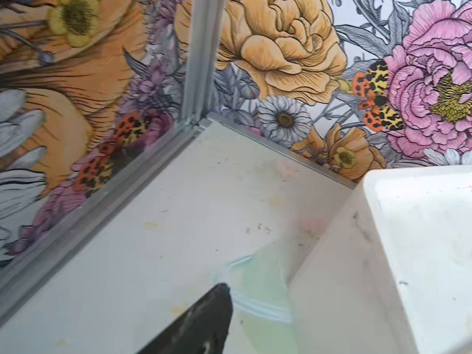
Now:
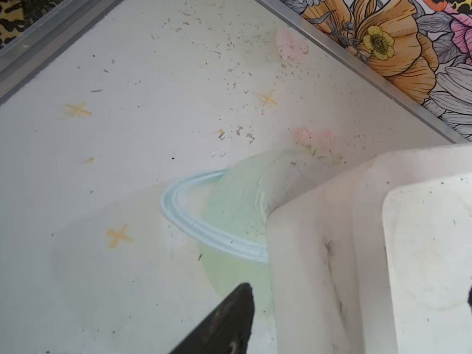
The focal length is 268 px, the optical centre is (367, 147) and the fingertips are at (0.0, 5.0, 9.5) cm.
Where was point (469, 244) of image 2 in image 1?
[418, 222]
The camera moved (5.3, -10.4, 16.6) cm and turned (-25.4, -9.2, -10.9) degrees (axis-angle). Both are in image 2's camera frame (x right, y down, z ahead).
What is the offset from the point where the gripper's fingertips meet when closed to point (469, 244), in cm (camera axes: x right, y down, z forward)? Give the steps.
In image 1: (418, 222)
Lens distortion: small
With the camera's turn undone = (418, 222) rotated by (25.4, 9.2, 10.9) degrees = (458, 115)
Disparity in y = 115 - 244 = -129 px
Pixels from centre = 115 - 147 = -32 px
Depth = (focal length * move down - pixels from centre * move ahead) / disparity = (268 * (-10.4) - (-32) * 16.6) / (-129) = (-2787.2 - (-531.2)) / (-129) = -2256 / (-129) = 17.5 cm
Right of the camera: about 6.7 cm
Down from the camera: about 6.0 cm
Offset = (right, down, depth) - fingertips = (6.7, 6.0, 17.5) - (0.0, 5.0, 9.5) = (6.7, 1.0, 8.0) cm
If I closed now, would that point be between the fingertips? no
